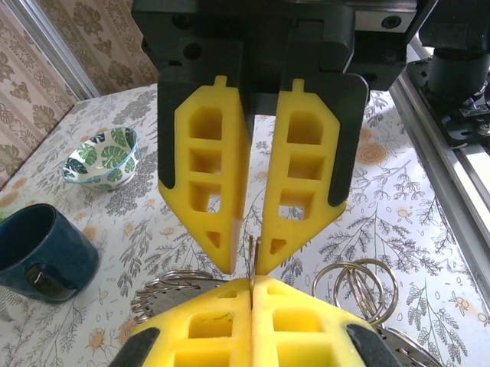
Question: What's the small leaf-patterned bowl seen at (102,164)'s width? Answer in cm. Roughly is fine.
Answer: 12cm

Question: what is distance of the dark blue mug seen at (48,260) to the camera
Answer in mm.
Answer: 298mm

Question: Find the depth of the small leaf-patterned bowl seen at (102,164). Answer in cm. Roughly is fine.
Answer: 49cm

